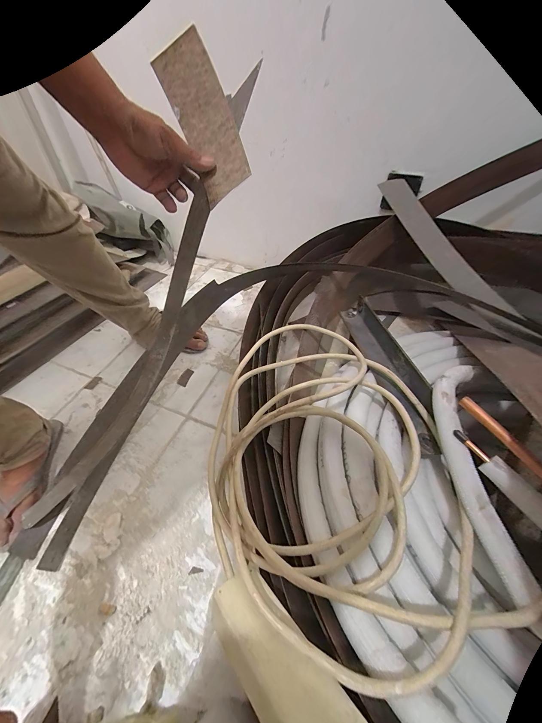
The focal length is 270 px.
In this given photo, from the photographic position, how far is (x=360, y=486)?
0.37 metres

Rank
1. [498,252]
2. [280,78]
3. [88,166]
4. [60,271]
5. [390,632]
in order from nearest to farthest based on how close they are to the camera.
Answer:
[390,632], [60,271], [498,252], [280,78], [88,166]

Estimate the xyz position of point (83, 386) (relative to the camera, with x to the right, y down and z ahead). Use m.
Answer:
(-0.500, 0.066, 0.707)

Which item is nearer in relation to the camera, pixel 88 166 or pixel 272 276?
pixel 272 276

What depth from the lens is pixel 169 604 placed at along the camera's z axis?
418 millimetres

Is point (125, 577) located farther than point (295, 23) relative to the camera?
No

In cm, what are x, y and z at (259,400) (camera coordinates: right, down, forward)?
(-2.1, 7.3, 49.7)

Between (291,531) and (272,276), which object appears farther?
(272,276)

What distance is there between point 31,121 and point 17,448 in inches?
40.81

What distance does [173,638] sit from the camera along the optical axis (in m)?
0.39

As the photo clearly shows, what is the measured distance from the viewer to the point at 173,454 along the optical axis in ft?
1.89

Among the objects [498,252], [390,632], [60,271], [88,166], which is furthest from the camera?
[88,166]

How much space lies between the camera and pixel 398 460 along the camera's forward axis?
40.2cm

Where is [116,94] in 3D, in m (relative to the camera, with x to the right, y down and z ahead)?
(-0.186, -0.321, 0.320)

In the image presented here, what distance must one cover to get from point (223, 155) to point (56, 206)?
363 mm

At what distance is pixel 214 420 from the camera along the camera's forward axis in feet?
2.05

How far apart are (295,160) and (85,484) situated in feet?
3.19

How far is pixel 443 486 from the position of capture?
390 mm

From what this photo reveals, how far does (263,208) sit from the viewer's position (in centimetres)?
92.8

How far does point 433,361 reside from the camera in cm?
57.2

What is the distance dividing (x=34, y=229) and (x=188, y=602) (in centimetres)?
68.1

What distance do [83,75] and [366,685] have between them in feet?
2.20

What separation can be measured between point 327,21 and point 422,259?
562 mm
